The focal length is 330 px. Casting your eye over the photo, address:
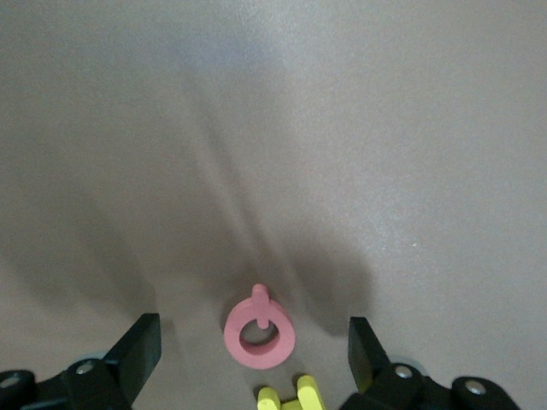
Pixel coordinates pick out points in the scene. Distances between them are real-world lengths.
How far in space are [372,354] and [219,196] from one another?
0.286ft

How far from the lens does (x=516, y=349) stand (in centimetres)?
15.7

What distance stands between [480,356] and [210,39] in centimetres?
18.9

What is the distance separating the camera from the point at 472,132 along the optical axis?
141 millimetres

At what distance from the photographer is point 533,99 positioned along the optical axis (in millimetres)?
138

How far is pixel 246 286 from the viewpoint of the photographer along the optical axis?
15.2 centimetres

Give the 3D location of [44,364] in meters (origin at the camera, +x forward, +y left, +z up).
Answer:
(0.159, 0.112, -0.075)

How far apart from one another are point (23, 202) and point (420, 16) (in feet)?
0.614

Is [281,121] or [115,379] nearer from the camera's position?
[115,379]

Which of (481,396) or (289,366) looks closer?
(481,396)

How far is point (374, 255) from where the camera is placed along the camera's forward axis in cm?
15.0

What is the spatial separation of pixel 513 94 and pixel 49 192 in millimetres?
205

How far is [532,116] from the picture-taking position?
139 millimetres

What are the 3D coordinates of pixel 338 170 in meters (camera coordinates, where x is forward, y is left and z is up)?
(0.143, -0.027, 0.017)

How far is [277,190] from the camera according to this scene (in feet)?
0.476

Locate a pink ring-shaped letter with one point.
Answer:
[232, 338]

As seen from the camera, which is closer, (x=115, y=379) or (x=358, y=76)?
(x=115, y=379)

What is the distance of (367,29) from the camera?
0.440ft
